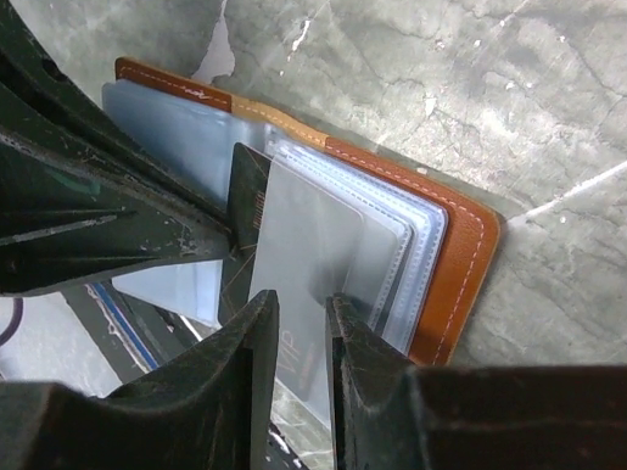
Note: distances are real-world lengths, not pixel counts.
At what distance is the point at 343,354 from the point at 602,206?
6.6cm

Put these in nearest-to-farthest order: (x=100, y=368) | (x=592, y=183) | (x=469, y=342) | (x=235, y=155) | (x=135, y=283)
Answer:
1. (x=592, y=183)
2. (x=469, y=342)
3. (x=235, y=155)
4. (x=135, y=283)
5. (x=100, y=368)

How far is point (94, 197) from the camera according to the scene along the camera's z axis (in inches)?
6.12

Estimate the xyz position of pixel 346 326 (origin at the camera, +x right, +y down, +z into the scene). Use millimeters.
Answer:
(8, 21, 110)

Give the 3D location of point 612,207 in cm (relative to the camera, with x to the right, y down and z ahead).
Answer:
(6.5, -0.6, 10.3)

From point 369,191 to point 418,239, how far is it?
19 mm

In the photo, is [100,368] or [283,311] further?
[100,368]

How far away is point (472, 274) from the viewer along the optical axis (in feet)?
0.402

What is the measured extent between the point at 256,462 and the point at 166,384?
0.034m

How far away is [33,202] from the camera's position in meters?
0.156

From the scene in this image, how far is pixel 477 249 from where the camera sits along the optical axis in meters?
0.119

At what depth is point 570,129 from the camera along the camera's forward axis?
10.4 centimetres

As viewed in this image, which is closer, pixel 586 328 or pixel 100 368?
pixel 586 328

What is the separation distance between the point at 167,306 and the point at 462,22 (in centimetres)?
16.7

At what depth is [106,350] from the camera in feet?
1.074

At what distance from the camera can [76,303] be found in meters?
0.343

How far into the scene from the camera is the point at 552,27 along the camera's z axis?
0.330 feet

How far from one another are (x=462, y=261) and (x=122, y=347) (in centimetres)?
25.2

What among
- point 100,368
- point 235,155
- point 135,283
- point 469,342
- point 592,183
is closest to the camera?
point 592,183

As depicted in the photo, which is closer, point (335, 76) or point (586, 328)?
point (586, 328)

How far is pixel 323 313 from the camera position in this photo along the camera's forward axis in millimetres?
159

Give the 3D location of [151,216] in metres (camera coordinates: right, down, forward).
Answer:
(-0.054, -0.006, 0.161)

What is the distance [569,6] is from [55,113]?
0.467 ft
